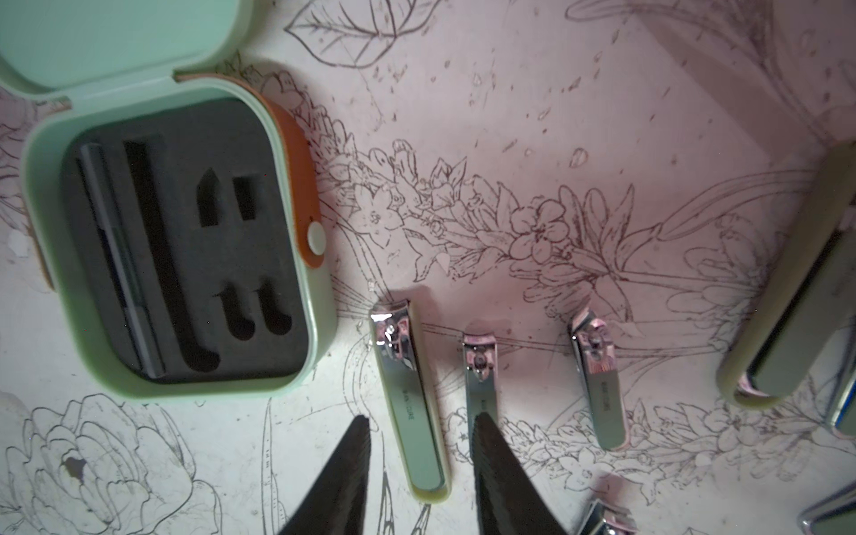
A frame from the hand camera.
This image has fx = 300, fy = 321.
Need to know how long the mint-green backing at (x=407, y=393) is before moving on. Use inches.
I'd say 3.5 in.
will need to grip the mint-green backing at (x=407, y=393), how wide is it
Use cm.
I'd say 1.9 cm.
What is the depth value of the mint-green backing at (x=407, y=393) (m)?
I'd estimate 0.118 m.
